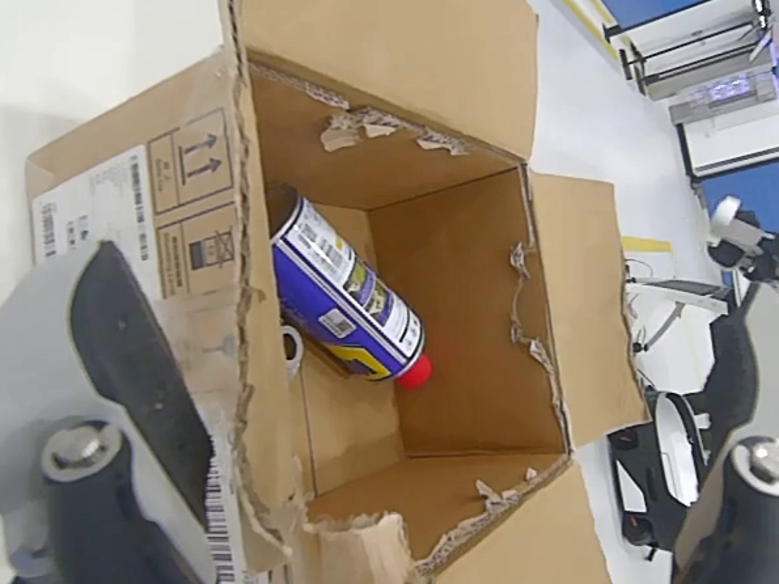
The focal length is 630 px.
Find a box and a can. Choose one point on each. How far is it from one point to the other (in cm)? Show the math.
Box: pixel (462, 519), depth ≈ 35.2 cm
Can: pixel (335, 297), depth ≈ 42.4 cm
Difference in the image plane ≈ 14.7 cm
Depth difference = 42.4 − 35.2 = 7.2 cm
Total distance = √(difference in the image plane² + depth difference²) = √(14.7² + 7.2²) = 16.4 cm
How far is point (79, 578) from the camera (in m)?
0.064
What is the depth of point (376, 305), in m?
0.450
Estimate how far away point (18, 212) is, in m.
0.318
